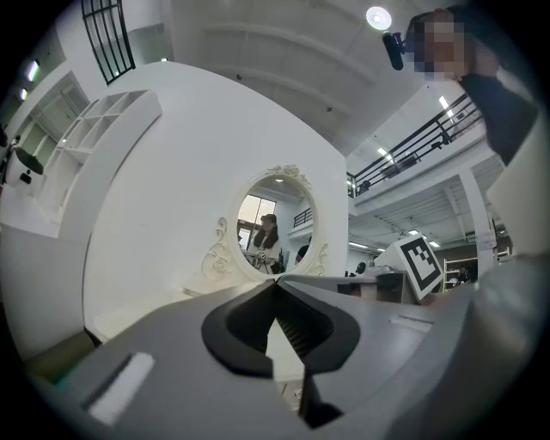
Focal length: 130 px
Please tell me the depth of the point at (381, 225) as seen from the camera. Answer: The depth is 364.4 centimetres.
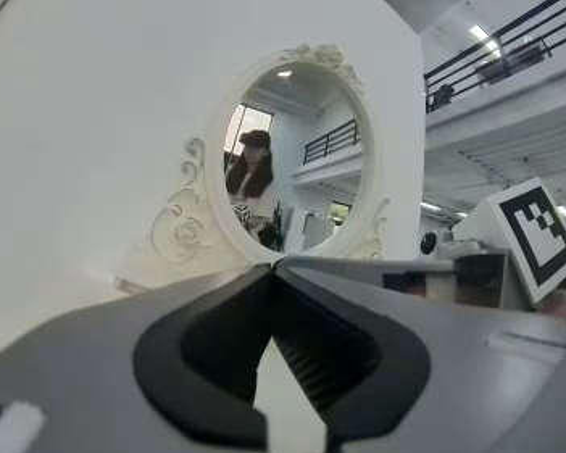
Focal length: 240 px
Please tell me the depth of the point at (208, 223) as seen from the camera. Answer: The depth is 59.2 centimetres.
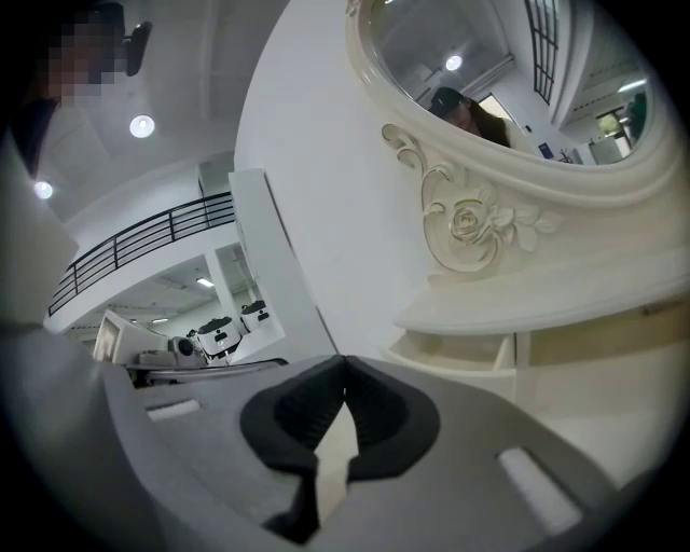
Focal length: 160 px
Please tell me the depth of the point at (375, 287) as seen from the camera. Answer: The depth is 50.0 centimetres.
